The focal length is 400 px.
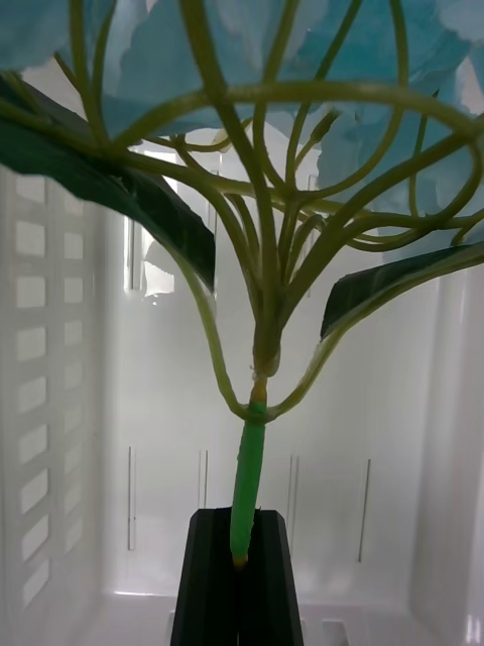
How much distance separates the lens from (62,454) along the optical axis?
0.22 metres

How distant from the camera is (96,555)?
0.26 meters

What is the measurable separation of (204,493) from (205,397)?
66mm

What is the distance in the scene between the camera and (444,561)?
256 mm

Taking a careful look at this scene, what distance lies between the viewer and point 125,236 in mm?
252

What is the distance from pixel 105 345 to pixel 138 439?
0.218 feet

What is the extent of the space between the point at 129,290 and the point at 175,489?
0.449 ft

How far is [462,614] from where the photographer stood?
0.792 feet

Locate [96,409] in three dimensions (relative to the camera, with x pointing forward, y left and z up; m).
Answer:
(0.250, 0.091, -0.055)

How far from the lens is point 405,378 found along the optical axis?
257 mm

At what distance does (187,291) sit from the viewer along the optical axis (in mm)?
256

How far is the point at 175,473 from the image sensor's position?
0.27 meters

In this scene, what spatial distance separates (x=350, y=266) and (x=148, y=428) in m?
0.17

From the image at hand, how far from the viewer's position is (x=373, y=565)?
269mm

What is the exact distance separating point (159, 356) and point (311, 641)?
0.20 m

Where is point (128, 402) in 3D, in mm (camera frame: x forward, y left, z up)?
(261, 74, -52)

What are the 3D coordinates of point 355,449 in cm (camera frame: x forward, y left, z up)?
(26.2, -7.7, -8.4)

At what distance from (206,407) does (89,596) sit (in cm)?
13.9
